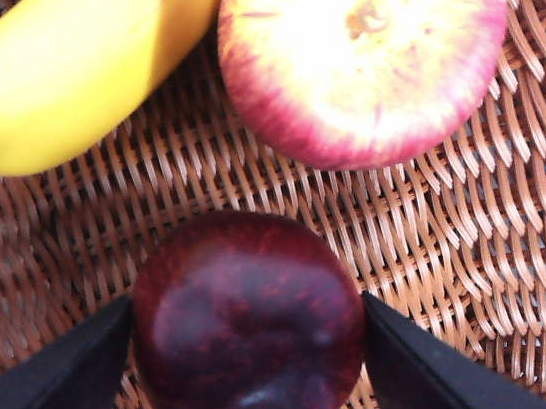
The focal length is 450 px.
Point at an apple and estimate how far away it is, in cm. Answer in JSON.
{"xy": [363, 52], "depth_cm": 9.9}
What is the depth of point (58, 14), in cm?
10.6
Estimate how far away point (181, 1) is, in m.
0.118
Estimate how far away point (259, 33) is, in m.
0.100
